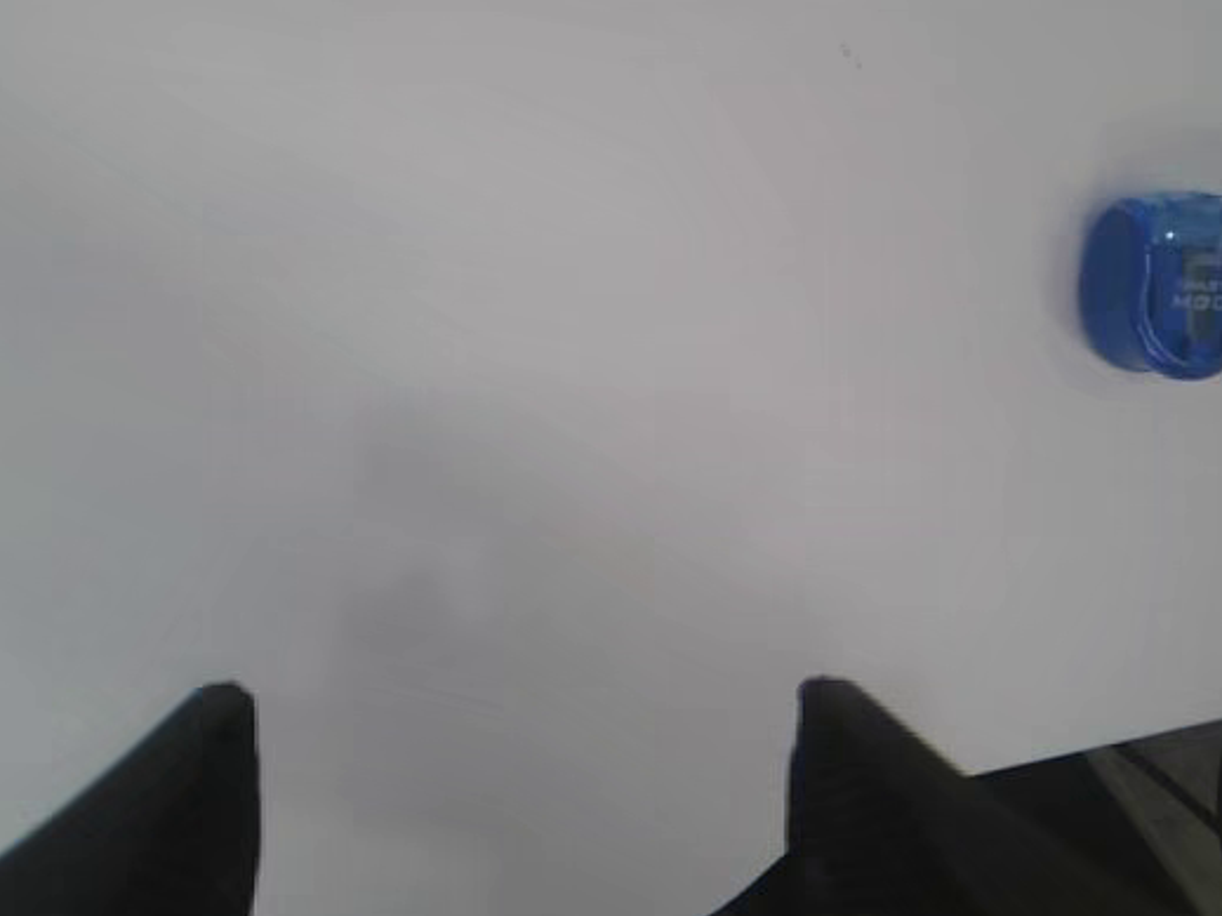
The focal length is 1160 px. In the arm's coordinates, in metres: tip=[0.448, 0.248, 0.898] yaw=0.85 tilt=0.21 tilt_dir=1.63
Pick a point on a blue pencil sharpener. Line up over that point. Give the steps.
Blue pencil sharpener: pixel (1171, 257)
Going straight down, the gripper lands at: (425, 477)
Error right in the picture ≈ 0.155 m
Error up in the picture ≈ 0.047 m
Picture right, in the arm's axes = (cos(yaw), sin(yaw)) = (cos(0.85), sin(0.85)) = (0.660, 0.751)
Picture up, in the arm's axes = (-sin(yaw), cos(yaw)) = (-0.751, 0.660)
Move = error right × picture right + error up × picture up = 0.155 × (0.660, 0.751) + 0.047 × (-0.751, 0.660) = (0.067, 0.147) m
New position = tip + move = (0.448, 0.248) + (0.067, 0.147) = (0.515, 0.395) m
Length of the move = √(0.067² + 0.147²) = 0.162 m
Already lined up (within 0.02 m)? 0.162 ≥ 0.02, so no
